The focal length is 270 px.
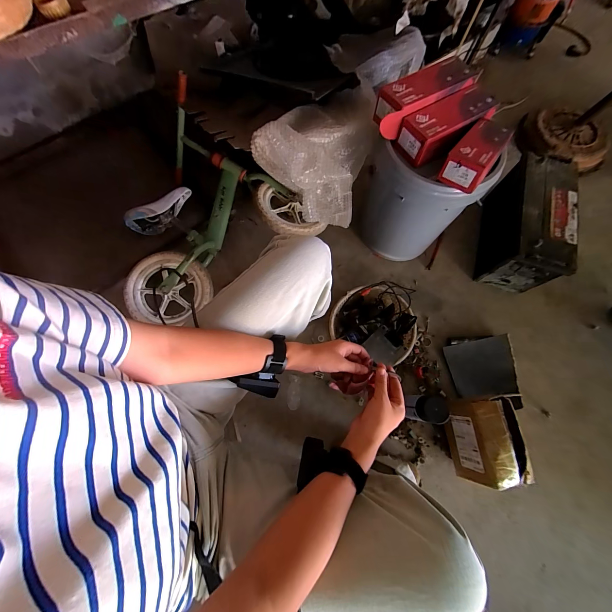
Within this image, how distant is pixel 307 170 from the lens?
26.16 inches

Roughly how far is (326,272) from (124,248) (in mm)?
870

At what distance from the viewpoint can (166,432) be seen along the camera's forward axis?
0.877 ft

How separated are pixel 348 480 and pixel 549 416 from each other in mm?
824

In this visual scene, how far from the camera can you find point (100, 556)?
6.44 inches

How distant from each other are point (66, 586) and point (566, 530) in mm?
1119

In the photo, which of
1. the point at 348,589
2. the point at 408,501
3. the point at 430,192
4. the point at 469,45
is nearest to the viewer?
the point at 348,589

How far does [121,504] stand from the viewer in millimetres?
195

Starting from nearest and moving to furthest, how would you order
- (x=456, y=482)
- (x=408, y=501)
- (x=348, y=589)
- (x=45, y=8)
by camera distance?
(x=348, y=589)
(x=408, y=501)
(x=45, y=8)
(x=456, y=482)

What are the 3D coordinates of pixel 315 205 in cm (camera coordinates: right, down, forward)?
(3.0, -30.7, 83.2)

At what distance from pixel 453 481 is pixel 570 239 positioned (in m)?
0.76

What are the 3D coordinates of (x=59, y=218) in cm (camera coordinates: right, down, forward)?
(-91.8, -32.7, 101.3)

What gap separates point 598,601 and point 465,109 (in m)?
1.25

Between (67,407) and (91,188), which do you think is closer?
(67,407)

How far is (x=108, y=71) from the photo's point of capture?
104.6 centimetres

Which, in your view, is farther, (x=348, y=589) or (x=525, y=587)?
(x=525, y=587)

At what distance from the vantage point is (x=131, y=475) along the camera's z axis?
0.715ft

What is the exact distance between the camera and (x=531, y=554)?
0.71 metres

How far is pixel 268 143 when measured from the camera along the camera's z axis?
64.8 centimetres

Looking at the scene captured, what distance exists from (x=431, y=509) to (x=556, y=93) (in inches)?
72.93

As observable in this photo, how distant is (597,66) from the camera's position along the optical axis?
132.3cm

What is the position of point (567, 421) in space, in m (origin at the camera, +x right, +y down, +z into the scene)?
(0.782, 0.346, 0.815)

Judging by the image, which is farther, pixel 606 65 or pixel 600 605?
pixel 606 65
